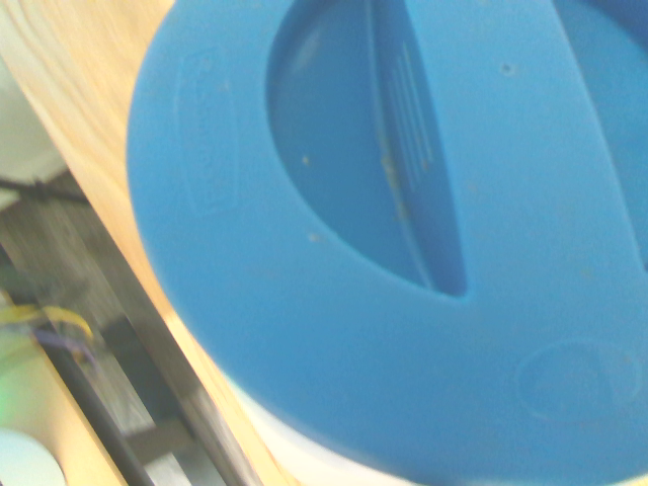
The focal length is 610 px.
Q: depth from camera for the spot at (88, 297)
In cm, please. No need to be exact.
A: Approximately 134 cm.
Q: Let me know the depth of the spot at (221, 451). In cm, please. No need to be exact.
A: Roughly 126 cm from the viewpoint.
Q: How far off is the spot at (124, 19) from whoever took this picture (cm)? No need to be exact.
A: Estimated at 52 cm.
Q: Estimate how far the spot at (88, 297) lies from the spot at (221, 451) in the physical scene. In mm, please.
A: I get 437 mm.
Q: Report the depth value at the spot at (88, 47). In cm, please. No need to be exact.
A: 52 cm, roughly.
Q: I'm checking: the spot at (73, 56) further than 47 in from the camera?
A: no
